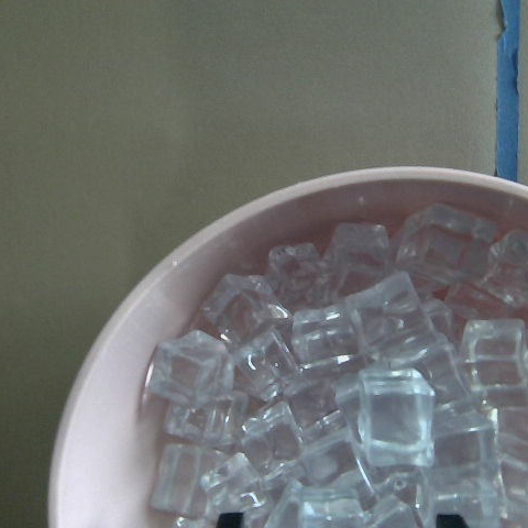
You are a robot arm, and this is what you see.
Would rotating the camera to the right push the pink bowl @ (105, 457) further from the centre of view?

yes

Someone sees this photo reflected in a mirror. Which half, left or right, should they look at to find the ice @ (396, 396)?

left

